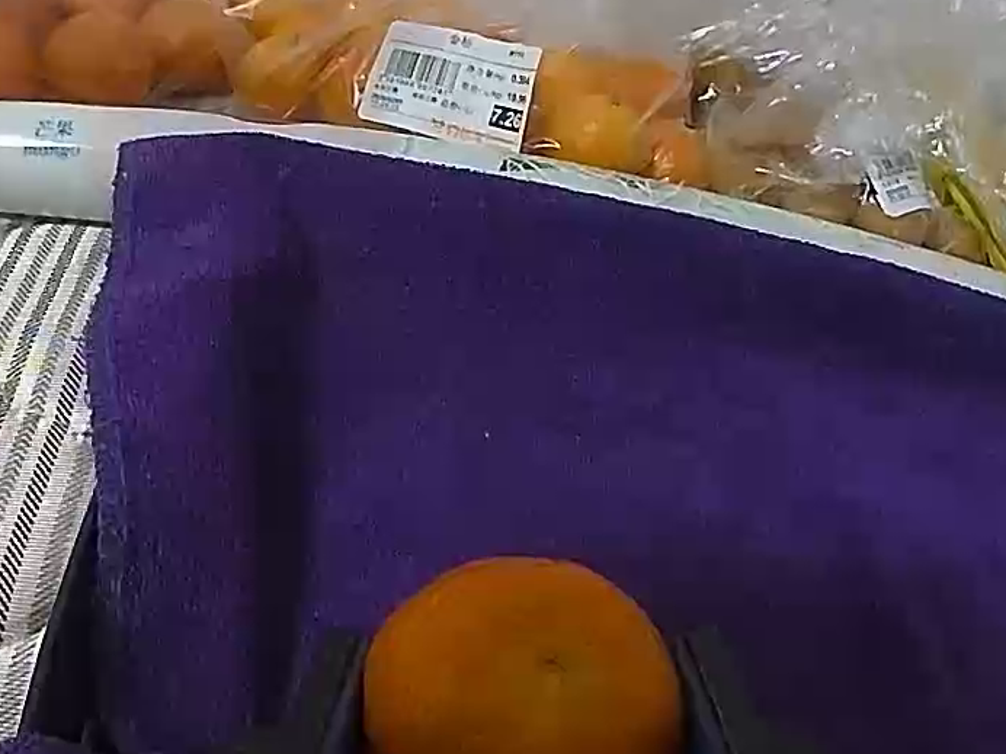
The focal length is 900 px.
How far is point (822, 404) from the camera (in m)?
0.233
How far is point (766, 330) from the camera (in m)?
0.232
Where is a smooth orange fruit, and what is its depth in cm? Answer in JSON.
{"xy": [524, 700], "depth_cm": 9.7}
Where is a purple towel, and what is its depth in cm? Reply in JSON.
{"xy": [984, 544], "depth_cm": 21.2}
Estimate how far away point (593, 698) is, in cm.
9.9
